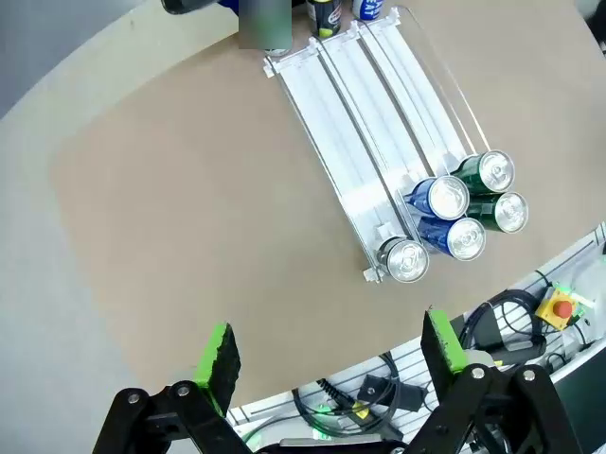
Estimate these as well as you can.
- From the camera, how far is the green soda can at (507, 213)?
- Roughly 37.1 centimetres.
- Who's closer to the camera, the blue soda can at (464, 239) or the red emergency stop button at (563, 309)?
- The blue soda can.
